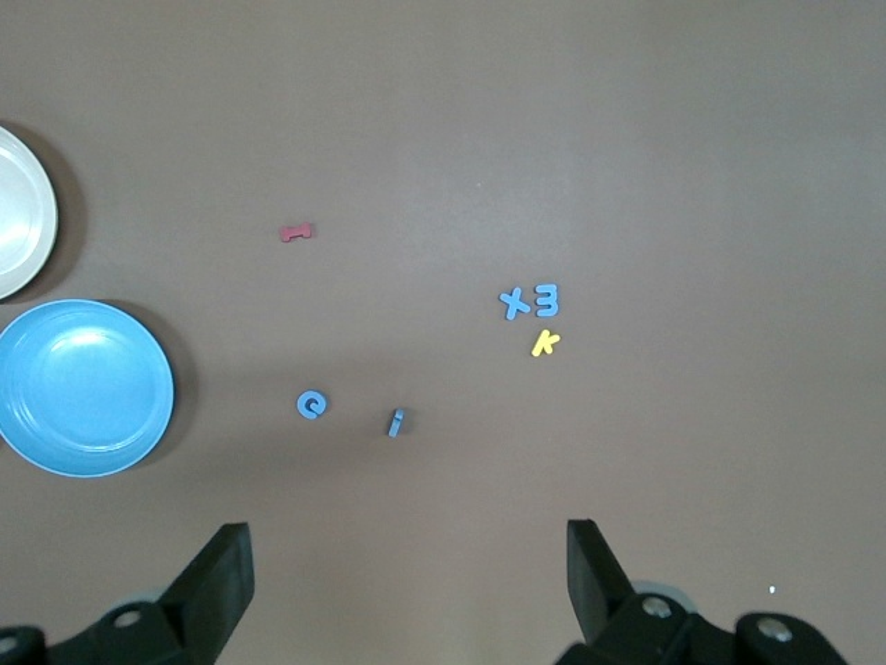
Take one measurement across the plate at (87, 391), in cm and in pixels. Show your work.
True span ≈ 19.5 cm
Edges: (87, 301), (87, 477)
Span in pixels = 477 − 301 = 176 px
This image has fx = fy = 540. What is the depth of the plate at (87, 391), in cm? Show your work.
Depth = focal length × true span / span in pixels = 540 × 19.5 / 176 = 59.8 cm
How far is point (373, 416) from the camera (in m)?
0.62
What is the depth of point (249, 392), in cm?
61.1
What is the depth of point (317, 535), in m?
0.63
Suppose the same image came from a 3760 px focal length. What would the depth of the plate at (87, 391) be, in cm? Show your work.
Depth = focal length × true span / span in pixels = 3760 × 19.5 / 176 = 416.6 cm
